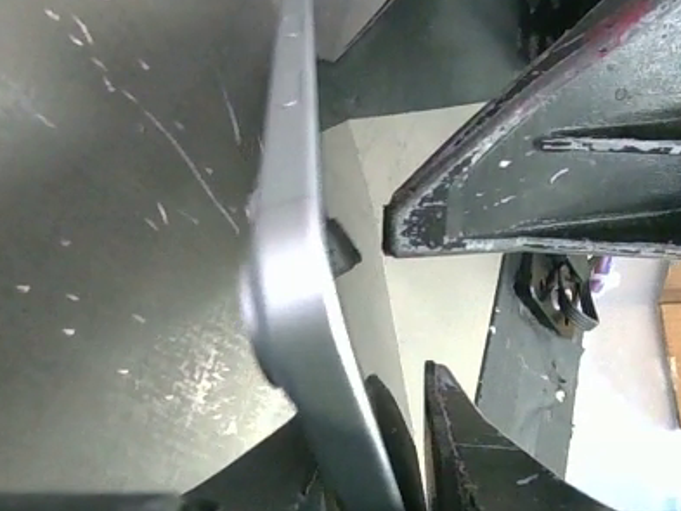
A string stretched from pixel x=110, y=37 to pixel x=642, y=89 would measure 11.1 centimeters.
When pixel x=642, y=89 and pixel x=288, y=219 are compared by distance to the camera, the closer is pixel x=288, y=219.
The range from the camera to pixel x=110, y=37 is 15.1 centimeters.
Pixel x=149, y=390 has a depth from the camera of 15.4 centimeters.
Of pixel x=227, y=288 and pixel x=659, y=241, the one sitting further away is pixel x=227, y=288.
